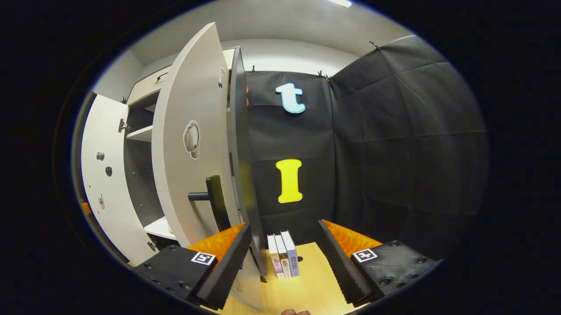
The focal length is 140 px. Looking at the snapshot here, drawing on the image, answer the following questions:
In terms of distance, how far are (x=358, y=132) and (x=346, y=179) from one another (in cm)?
36.5

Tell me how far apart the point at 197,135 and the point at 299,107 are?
34.83 inches

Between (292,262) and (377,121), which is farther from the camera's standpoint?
(377,121)

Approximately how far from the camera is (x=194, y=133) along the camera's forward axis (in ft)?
0.498

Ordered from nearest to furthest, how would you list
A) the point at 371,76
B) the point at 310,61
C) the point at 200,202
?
the point at 200,202 < the point at 371,76 < the point at 310,61

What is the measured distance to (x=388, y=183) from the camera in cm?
56.0

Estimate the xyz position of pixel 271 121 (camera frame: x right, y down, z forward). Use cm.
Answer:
(-6.6, -28.8, 87.7)

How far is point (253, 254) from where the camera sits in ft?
1.157

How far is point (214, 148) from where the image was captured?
23.2cm

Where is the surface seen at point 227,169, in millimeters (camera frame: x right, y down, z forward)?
(-124, 22, 309)

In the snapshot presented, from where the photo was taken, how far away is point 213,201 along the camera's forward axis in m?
0.121

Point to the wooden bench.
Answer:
[302, 288]

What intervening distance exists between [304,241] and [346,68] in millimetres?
1533

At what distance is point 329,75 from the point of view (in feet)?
3.335

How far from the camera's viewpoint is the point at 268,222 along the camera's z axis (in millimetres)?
865

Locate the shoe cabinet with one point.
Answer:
[140,131]

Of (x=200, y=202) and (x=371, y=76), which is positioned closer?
(x=200, y=202)

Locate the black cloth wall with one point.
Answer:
(394, 153)

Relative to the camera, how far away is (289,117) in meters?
0.906

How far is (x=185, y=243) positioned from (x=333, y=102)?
1171 millimetres
